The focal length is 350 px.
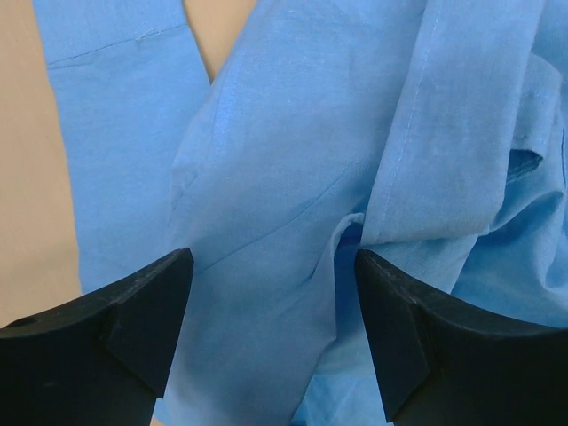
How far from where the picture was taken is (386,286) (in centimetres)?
10.5

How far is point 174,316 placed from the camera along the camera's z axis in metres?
0.128

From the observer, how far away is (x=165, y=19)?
21.9 cm

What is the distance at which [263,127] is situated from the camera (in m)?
0.170

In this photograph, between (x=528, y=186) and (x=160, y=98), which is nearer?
(x=528, y=186)

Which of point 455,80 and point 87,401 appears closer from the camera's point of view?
point 87,401

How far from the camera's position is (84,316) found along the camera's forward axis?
7.7cm

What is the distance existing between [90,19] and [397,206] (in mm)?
229

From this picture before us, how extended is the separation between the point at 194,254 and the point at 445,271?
0.109 m

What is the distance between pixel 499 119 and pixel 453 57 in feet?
0.098

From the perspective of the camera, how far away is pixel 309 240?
0.146m

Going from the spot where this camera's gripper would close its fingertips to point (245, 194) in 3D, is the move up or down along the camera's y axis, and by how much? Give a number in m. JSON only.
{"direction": "up", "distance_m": 0.026}

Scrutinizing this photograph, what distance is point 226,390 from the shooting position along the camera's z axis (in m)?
0.148

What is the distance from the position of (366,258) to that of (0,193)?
262mm

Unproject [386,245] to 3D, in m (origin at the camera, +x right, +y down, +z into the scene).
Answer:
(0.041, 0.011, 0.143)

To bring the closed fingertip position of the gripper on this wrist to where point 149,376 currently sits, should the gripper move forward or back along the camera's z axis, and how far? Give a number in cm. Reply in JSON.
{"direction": "back", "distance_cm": 4.5}

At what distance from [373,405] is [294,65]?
217 millimetres

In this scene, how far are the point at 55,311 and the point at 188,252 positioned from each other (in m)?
0.064

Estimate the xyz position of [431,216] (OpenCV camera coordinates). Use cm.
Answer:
(5.5, -0.1, 13.1)

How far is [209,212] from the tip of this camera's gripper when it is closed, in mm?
35

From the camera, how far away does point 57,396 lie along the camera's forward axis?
0.213ft

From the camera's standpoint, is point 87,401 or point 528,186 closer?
point 87,401

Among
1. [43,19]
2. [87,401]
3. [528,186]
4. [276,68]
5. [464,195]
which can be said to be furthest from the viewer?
[43,19]

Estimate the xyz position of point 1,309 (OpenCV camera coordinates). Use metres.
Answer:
(-0.216, 0.069, 0.260)

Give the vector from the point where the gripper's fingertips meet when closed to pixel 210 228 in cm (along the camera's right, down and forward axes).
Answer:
(-2.7, -1.2, 0.2)

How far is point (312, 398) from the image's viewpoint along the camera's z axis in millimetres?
237

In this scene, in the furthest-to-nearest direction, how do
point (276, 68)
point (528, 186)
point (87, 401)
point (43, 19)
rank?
point (43, 19), point (276, 68), point (528, 186), point (87, 401)
